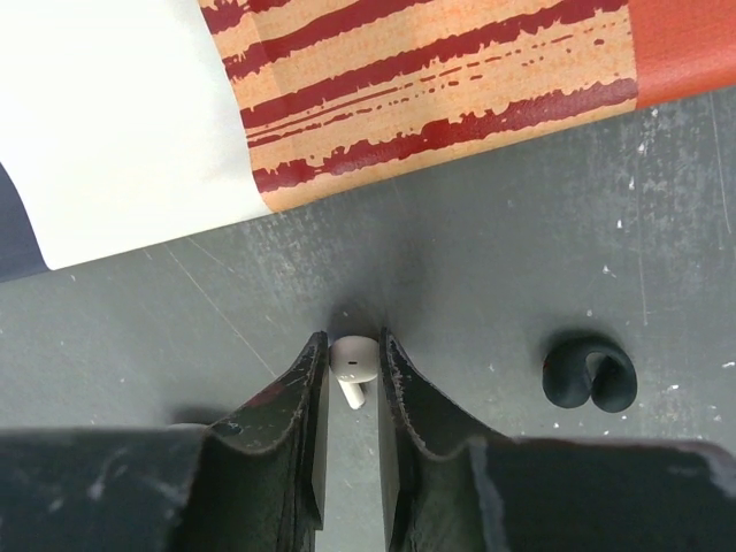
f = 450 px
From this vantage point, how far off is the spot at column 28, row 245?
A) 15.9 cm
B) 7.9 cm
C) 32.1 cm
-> A)
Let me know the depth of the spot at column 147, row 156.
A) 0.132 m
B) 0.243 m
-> A)
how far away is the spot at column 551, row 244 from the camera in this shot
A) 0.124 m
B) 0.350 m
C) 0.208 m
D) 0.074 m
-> A)
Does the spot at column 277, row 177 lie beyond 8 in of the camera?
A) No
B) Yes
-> A)
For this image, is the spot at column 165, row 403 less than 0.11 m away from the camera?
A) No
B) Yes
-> A)
